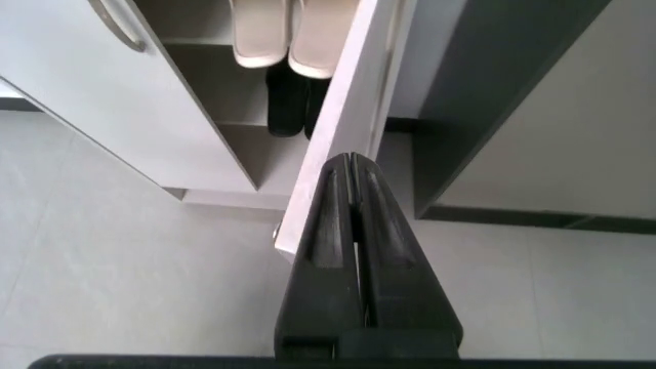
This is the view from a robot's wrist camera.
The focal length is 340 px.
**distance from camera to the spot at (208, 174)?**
That's 84.9 cm.

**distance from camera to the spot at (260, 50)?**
That's 45.3 cm.

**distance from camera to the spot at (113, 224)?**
That's 111.9 cm.

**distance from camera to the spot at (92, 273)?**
That's 106.8 cm.

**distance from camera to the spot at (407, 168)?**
That's 116.4 cm.

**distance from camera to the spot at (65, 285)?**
That's 105.6 cm.

